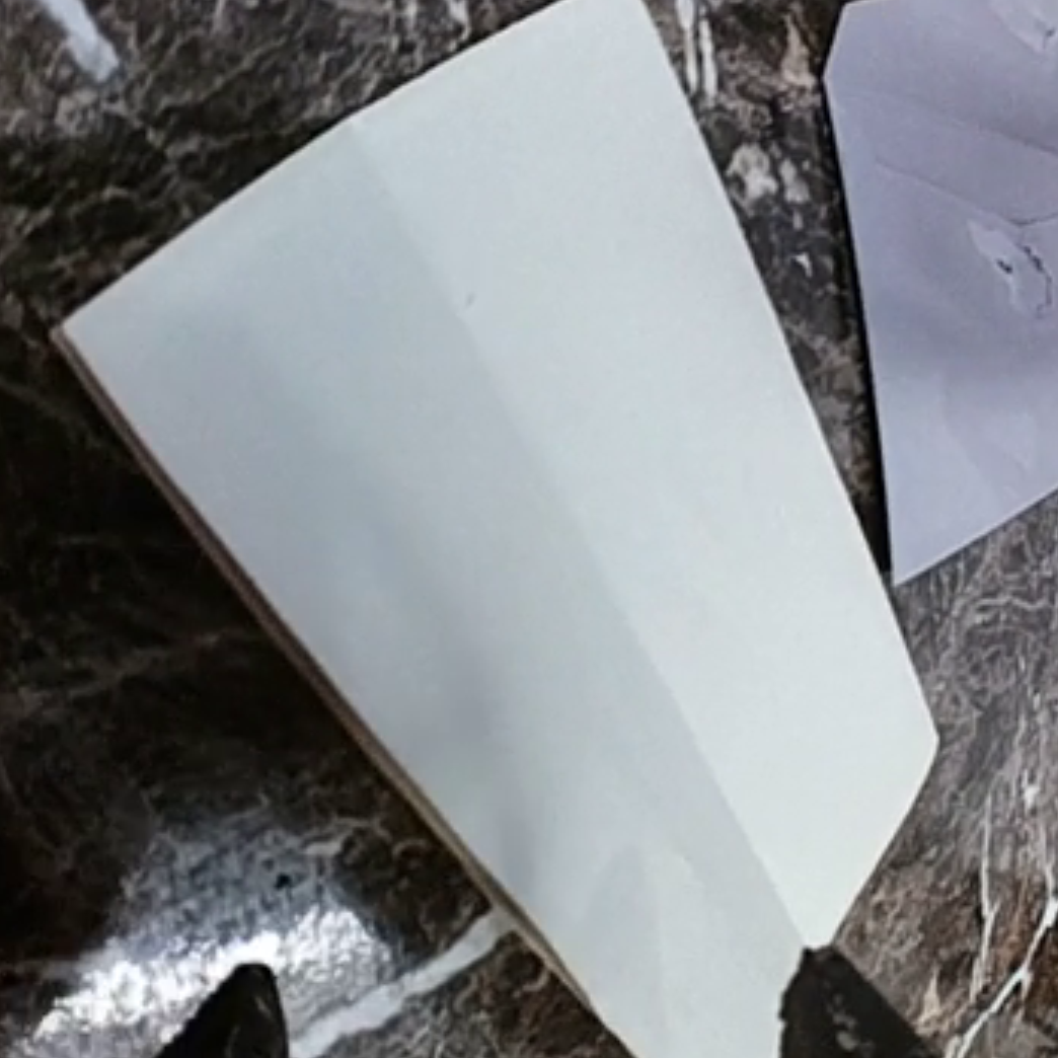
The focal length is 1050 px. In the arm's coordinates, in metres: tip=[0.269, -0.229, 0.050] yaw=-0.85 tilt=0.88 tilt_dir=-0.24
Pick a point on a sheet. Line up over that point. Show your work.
Sheet: at (463, 387)
Where the gripper would land: (315, 900)
Error right in the picture ≈ 0.025 m
Error up in the picture ≈ 0.065 m
Picture right, in the arm's axes = (cos(yaw), sin(yaw)) = (cos(-0.85), sin(-0.85)) = (0.660, -0.751)
Picture up, in the arm's axes = (-sin(yaw), cos(yaw)) = (0.751, 0.660)
Move = error right × picture right + error up × picture up = 0.025 × (0.660, -0.751) + 0.065 × (0.751, 0.660) = (0.065, 0.024) m
Target = tip + move = (0.269, -0.229) + (0.065, 0.024) = (0.334, -0.205) m
Length of the move = √(0.065² + 0.024²) = 0.069 m
Lined up before moving (within 0.02 m)? 0.069 ≥ 0.02, so no
